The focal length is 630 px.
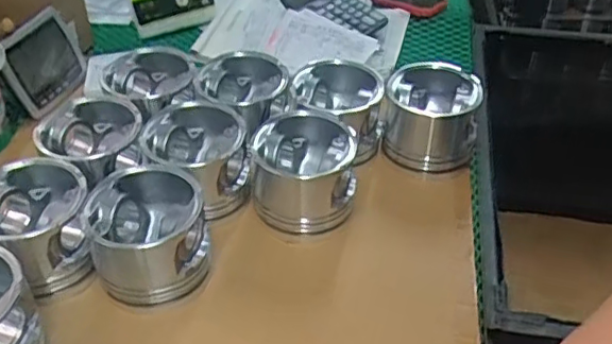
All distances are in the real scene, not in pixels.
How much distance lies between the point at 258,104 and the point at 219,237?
0.176 metres

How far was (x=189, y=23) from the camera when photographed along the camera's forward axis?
1124mm

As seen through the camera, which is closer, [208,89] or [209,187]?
[209,187]

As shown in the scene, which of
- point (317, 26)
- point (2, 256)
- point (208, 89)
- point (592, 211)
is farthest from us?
point (592, 211)

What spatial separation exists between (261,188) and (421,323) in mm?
220

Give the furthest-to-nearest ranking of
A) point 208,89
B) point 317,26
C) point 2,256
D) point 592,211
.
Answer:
1. point 592,211
2. point 317,26
3. point 208,89
4. point 2,256

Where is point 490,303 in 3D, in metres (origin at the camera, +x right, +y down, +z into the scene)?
(0.240, 0.171, 0.818)

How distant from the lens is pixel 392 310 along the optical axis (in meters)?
0.646

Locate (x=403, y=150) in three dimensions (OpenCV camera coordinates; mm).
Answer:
(125, -28, 808)

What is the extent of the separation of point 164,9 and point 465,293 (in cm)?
72.6

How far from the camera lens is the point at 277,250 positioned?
70.0cm

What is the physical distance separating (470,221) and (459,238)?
30 mm

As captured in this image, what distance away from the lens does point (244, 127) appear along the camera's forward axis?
2.449 ft

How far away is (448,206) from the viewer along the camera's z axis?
78.7cm

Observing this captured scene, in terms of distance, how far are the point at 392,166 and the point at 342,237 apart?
0.149 metres

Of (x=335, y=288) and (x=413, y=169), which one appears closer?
(x=335, y=288)

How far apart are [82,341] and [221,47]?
59.8 centimetres

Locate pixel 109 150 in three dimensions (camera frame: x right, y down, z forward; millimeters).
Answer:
(-215, -24, 688)

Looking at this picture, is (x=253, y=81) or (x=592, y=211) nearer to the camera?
(x=253, y=81)

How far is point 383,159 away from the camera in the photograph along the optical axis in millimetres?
830

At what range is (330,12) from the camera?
111.4cm

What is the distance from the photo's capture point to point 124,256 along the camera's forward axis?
588 mm

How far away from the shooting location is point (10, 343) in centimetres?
53.7
